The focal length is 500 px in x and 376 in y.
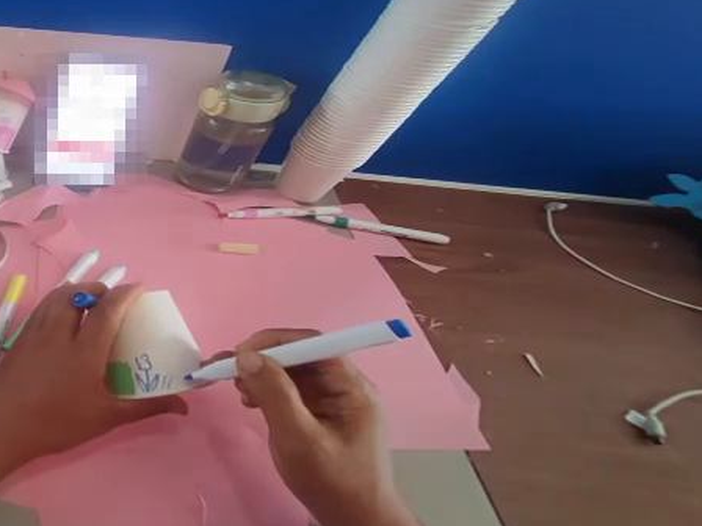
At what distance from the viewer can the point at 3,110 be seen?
0.352 meters

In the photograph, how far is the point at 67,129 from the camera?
0.396 m

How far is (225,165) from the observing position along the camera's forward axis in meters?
0.490

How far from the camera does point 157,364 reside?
31.0cm

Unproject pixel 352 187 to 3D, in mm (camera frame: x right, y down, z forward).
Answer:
(11, -108, 633)

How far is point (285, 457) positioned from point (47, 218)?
28.8 centimetres

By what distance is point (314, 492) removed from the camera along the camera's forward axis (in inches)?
11.34

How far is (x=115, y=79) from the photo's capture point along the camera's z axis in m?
0.405

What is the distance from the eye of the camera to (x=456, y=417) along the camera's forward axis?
0.467 meters

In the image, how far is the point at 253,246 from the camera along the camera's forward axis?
481mm

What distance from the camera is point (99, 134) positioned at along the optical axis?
1.366 feet

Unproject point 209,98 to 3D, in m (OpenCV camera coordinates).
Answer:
(-0.095, -0.178, 0.413)

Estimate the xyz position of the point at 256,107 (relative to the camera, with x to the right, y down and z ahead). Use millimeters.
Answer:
(-59, -166, 426)
